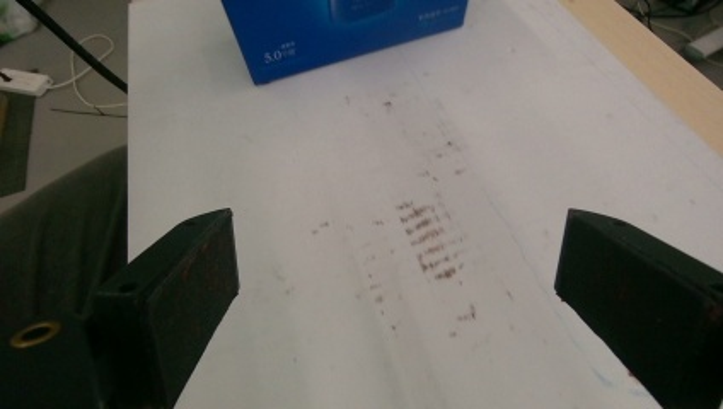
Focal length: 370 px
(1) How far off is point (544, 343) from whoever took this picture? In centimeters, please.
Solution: about 25.4 cm
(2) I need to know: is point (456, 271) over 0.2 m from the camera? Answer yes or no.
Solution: yes
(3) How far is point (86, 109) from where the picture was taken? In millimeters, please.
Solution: about 1354 mm
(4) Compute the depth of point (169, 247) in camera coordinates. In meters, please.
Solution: about 0.076 m
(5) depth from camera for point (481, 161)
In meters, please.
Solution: about 0.331 m
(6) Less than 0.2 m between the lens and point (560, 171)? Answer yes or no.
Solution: no
